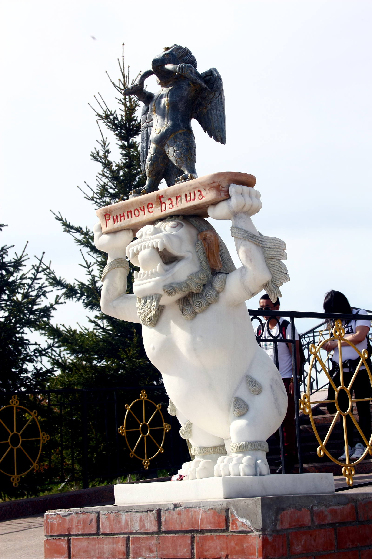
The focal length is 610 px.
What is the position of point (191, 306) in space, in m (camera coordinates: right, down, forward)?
(0.02, 0.11, 2.56)

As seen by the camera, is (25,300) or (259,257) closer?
(259,257)

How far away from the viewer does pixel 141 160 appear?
3160 mm

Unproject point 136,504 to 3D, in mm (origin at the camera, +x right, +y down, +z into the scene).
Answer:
(-201, 922, 2486)

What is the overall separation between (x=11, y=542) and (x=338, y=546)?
8.24ft

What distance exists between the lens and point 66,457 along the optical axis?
329 inches

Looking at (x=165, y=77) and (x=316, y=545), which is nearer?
(x=316, y=545)

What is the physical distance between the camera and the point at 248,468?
235 cm

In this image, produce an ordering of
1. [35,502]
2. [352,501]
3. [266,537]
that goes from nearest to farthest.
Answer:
[266,537]
[352,501]
[35,502]

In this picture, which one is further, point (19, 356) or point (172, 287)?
point (19, 356)

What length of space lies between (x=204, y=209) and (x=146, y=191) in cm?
43

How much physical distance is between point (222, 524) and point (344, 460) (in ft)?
10.6

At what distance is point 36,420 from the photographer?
5.93 m

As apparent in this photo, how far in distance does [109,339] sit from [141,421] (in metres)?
1.29

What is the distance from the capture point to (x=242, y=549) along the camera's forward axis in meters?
2.10

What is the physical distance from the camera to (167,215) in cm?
272

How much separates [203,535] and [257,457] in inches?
15.1

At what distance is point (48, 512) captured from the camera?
2633 mm

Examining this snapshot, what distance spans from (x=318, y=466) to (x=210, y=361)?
133 inches

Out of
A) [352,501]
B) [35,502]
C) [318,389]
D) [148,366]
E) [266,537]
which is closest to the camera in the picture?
[266,537]

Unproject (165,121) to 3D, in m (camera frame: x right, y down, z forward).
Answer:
(-0.10, -0.76, 2.92)

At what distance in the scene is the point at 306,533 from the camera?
2.22 m

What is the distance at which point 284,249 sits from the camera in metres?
2.56
